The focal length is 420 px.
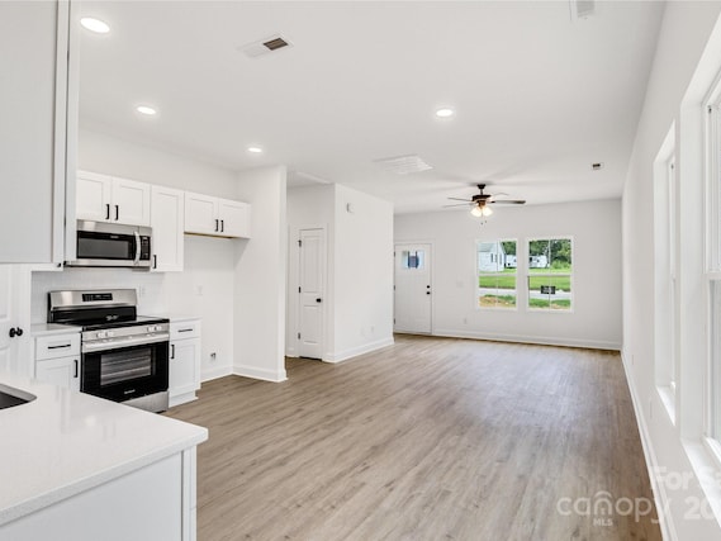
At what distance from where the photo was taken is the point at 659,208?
2603 mm

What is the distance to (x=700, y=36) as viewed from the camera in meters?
1.41

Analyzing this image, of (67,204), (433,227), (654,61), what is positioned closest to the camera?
(67,204)

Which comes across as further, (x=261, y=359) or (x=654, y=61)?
(x=261, y=359)

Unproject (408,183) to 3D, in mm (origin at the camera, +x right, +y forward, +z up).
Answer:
(707, 6147, 1273)

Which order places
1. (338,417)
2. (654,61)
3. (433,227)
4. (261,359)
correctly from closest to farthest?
(654,61)
(338,417)
(261,359)
(433,227)

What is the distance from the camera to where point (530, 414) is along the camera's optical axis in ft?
12.8

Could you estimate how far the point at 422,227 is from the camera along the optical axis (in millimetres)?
9207

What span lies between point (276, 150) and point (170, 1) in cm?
244

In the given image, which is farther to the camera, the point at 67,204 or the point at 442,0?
the point at 442,0

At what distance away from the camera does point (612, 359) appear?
642 centimetres

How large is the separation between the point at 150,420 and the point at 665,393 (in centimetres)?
271

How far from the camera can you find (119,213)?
3.96m

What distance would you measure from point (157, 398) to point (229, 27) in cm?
325

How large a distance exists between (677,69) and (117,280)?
15.1 ft

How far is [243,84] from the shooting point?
3.06 m

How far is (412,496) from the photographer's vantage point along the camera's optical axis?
2506mm

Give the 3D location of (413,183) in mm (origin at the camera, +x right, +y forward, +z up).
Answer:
(781, 6148, 1274)

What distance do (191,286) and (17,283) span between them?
6.75 ft

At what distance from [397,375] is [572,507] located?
3179 mm

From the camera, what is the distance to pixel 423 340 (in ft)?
27.5

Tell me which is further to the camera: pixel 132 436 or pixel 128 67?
pixel 128 67

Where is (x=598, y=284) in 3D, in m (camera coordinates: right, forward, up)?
(4.26, 7.43, -0.25)
